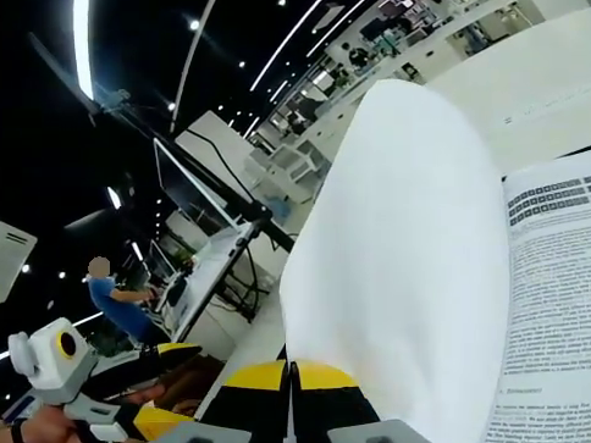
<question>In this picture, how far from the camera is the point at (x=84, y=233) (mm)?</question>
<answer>The point at (x=84, y=233) sits about 1242 millimeters away.</answer>
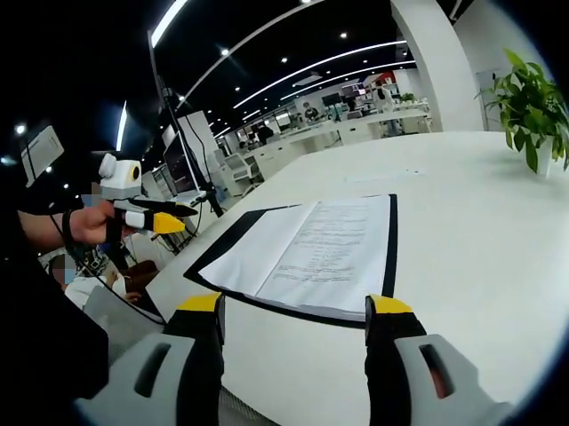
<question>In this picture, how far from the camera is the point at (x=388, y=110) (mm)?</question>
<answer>The point at (x=388, y=110) sits about 2474 millimeters away.</answer>
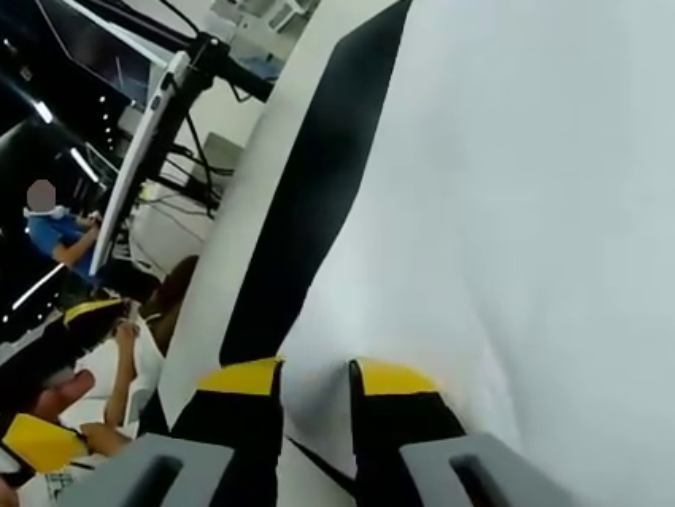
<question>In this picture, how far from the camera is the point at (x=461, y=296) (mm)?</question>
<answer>The point at (x=461, y=296) sits about 105 millimeters away.</answer>
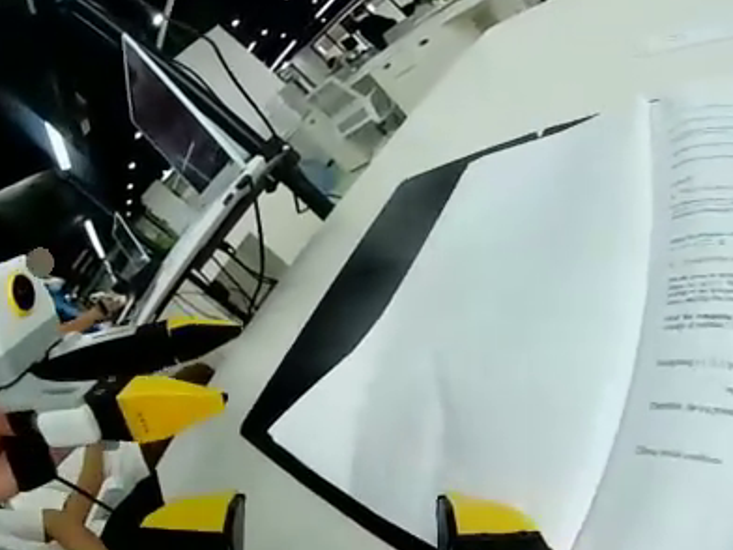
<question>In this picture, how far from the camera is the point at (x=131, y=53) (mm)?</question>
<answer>The point at (x=131, y=53) sits about 373 millimeters away.</answer>
